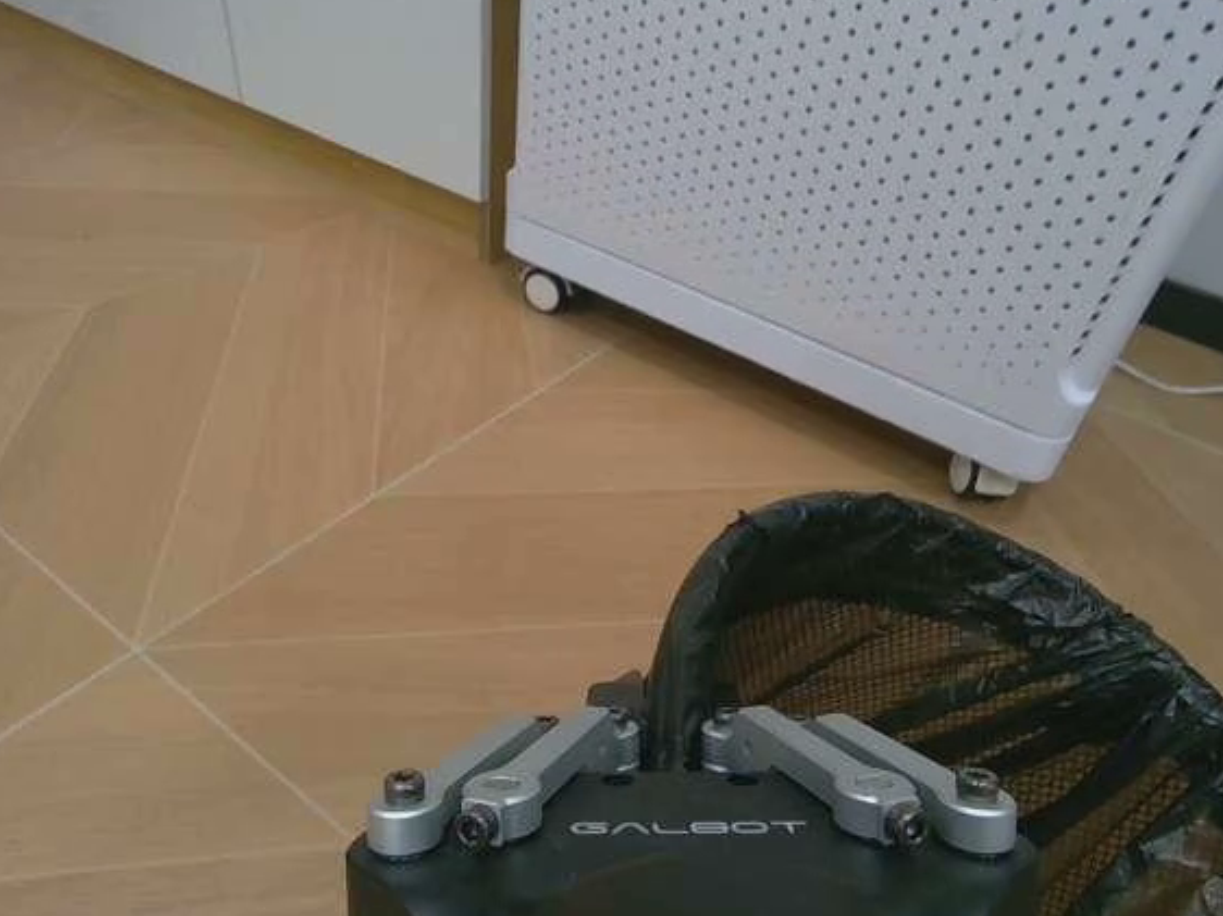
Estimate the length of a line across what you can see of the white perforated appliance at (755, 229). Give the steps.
Actual span: about 57.7 cm
Opposite edges: (508, 229), (1184, 229)
Span in the image = 1184 - 508 = 676 px
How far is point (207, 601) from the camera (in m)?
0.58
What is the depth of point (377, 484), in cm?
68.2
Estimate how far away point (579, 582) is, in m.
0.63
